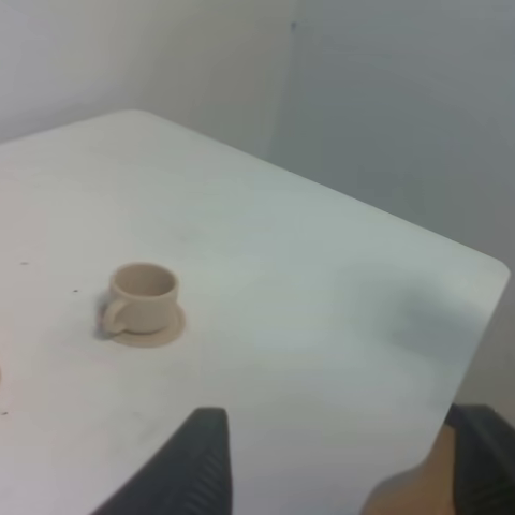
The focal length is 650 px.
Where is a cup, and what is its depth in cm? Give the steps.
Pixel: (143, 308)
Edges: (139, 335), (144, 263)
Size in pixels = √((144 − 139)² + (335 − 263)²) = 72 px
True size ≈ 5.7 cm
Depth = focal length × true size / size in pixels = 650 × 5.7 / 72 = 51.5 cm
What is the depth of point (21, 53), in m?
0.709
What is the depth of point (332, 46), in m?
1.139
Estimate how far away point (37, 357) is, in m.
0.466
